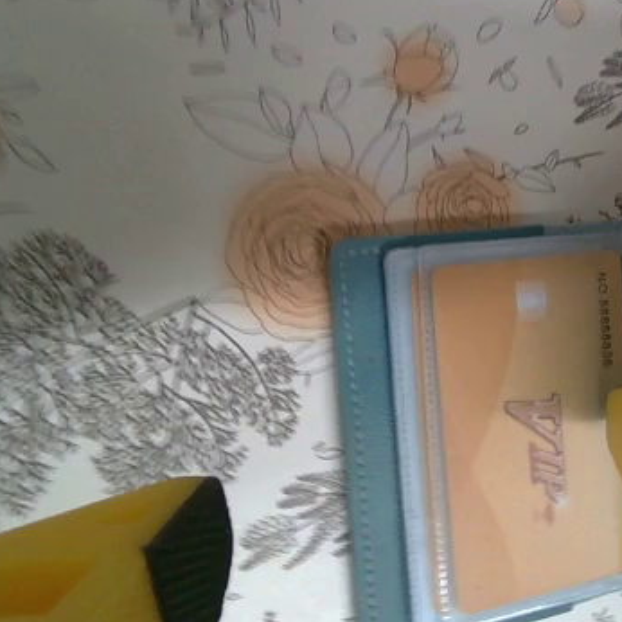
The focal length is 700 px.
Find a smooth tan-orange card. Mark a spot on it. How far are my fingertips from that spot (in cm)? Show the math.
Where the fingertips would meet: pixel (431, 507), depth ≈ 9.4 cm
Smooth tan-orange card: pixel (529, 329), depth ≈ 17.8 cm
Forward = object depth - fingertip depth = 17.8 - 9.4 = 8.4 cm
Right of the fingertips ≈ 2.6 cm
Down from the fingertips ≈ -1.4 cm
Straight-line distance = √(forward² + right² + down²) = √(8.4² + 2.6² + (-1.4)²) = 8.9 cm
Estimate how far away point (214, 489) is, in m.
0.088
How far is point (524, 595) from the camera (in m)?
0.176
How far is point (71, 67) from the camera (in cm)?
15.4
